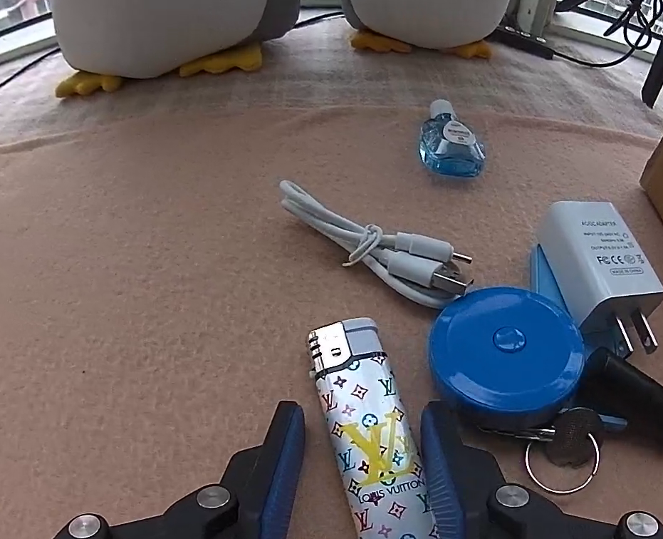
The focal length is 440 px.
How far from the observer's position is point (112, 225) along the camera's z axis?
0.167 metres

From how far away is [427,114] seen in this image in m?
0.213

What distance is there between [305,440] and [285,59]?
9.14 inches

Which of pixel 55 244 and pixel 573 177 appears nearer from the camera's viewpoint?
pixel 55 244

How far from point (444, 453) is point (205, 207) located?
0.427 ft

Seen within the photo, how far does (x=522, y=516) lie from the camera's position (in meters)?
0.064

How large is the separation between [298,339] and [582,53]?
1.150 feet

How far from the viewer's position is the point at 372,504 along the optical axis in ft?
0.313

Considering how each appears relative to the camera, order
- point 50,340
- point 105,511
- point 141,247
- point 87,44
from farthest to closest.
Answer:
point 87,44
point 141,247
point 50,340
point 105,511

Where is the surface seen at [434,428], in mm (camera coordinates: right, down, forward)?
(24, 38, 99)

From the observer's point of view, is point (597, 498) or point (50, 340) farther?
point (50, 340)

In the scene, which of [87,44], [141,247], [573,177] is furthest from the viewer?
[87,44]

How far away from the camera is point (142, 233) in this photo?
164mm

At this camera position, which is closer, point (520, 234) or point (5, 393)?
point (5, 393)

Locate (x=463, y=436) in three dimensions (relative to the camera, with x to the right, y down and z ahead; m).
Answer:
(0.038, 0.048, 0.116)

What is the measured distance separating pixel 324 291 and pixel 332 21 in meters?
0.255

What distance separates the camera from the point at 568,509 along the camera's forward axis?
0.100 meters

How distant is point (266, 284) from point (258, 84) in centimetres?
14.4

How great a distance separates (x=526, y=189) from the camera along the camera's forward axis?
0.182 m

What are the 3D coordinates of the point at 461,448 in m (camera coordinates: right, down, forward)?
(0.029, 0.040, 0.090)

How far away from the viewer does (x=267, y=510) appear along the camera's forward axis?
0.238 ft

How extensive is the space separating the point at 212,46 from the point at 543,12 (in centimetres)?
26.4

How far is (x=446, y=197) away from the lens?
0.579 feet
